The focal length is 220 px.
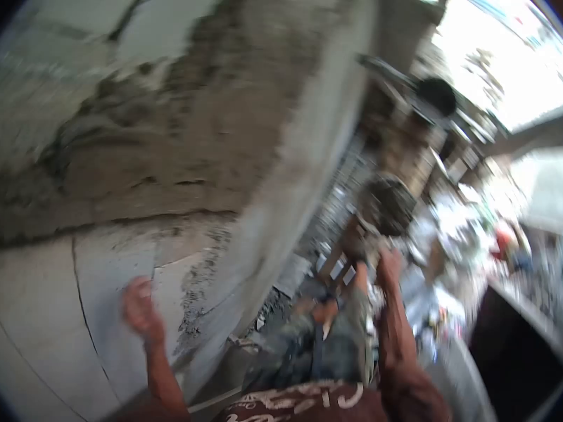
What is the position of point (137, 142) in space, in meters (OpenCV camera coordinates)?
(-0.202, -0.097, 0.245)

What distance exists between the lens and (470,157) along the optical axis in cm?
99.7

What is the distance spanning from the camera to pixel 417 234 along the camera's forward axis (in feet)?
7.889

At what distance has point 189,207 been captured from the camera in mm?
439

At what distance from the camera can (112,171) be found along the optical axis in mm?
225

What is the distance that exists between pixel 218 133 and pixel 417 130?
3.252 ft

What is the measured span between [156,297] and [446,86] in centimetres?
133.5

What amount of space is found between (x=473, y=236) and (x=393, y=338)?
1.790 m

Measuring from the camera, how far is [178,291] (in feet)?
1.928

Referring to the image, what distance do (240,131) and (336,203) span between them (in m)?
2.386

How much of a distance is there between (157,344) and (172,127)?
0.387m

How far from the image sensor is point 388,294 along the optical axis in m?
0.494

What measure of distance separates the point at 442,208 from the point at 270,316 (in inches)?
124.02

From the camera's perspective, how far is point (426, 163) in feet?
2.868

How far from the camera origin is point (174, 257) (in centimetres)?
49.3

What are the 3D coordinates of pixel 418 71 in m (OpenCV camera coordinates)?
(0.731, -0.751, 0.802)

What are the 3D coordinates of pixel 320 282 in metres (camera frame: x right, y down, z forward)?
(0.212, 0.389, 1.129)

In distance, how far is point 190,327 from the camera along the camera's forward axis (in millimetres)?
779
